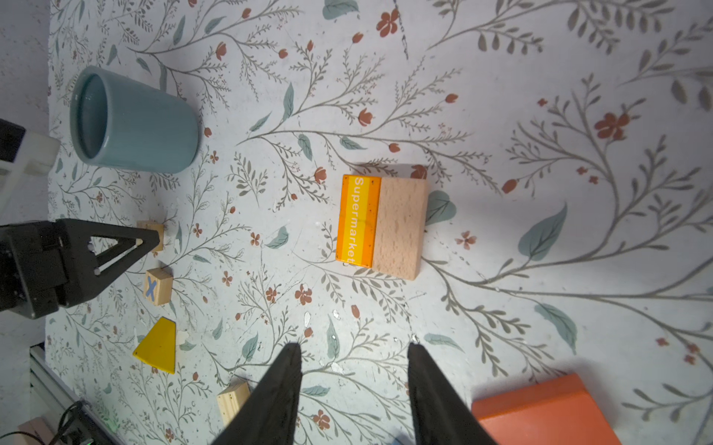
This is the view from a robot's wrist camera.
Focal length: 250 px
Q1. Scanning the photo from left to right, which object comes up first: the plain natural wood block located at (404, 193) or the teal cup?
[A] the teal cup
[B] the plain natural wood block
A1. A

Q2. Of right or left, which half of the picture contains the teal cup?
[A] right
[B] left
A2. B

Q3. In the sentence 'the plain natural wood block located at (404, 193) is ___ than the teal cup', which word makes the sentence false, smaller or bigger?
[A] smaller
[B] bigger
A3. B

Q4. If the camera can't move and both are equally far away, which of the plain natural wood block located at (404, 193) or the teal cup would need a more wide-angle setting to fill the picture?
[A] the plain natural wood block
[B] the teal cup
A4. B

